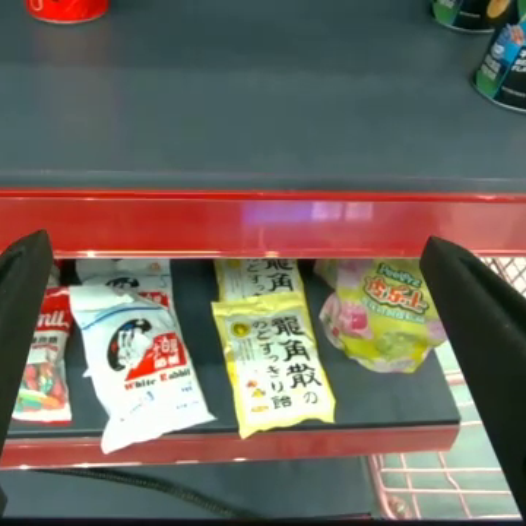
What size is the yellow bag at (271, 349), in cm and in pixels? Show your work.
Real size ≈ 17.8 cm
Endpoints: (260, 297), (289, 425)
Size in the image = √((289 − 260)² + (425 − 297)²) = 131 px
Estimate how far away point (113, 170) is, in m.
0.257
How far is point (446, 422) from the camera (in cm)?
61.0
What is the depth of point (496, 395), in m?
0.095
